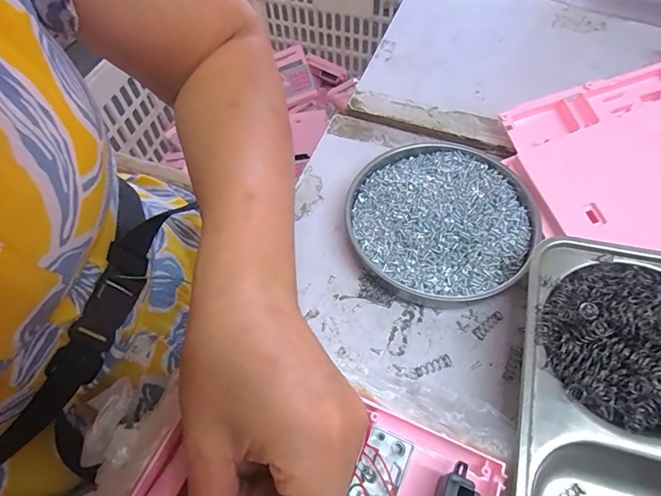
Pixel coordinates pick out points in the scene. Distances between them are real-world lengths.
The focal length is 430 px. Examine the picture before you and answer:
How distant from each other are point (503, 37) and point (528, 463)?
0.410 metres

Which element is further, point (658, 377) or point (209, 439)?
point (658, 377)

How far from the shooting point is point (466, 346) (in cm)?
28.8

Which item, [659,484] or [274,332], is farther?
[659,484]

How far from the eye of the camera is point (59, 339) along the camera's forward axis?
0.271 m

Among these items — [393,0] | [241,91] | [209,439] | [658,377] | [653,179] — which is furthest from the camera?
[393,0]

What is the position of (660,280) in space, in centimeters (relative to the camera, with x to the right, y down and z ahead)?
(19.2, 1.9, 25.1)

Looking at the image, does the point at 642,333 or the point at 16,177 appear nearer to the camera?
the point at 16,177

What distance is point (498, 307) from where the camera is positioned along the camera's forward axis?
299mm

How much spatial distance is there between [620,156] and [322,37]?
115.3 cm

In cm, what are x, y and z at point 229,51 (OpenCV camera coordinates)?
(-6.6, -12.9, 28.3)

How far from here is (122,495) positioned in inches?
8.38

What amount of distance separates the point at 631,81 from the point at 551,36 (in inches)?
5.43

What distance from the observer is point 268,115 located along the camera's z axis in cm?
27.3

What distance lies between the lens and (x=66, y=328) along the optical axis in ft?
0.898

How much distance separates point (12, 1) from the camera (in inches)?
6.99

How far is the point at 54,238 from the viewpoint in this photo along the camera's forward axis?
0.677 feet

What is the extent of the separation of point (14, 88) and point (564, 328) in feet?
0.959

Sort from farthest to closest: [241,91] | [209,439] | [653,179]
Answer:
[653,179] → [241,91] → [209,439]

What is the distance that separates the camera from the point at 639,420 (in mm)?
222

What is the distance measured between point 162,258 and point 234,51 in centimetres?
18.1

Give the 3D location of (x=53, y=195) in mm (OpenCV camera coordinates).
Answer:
(-128, -24, 199)
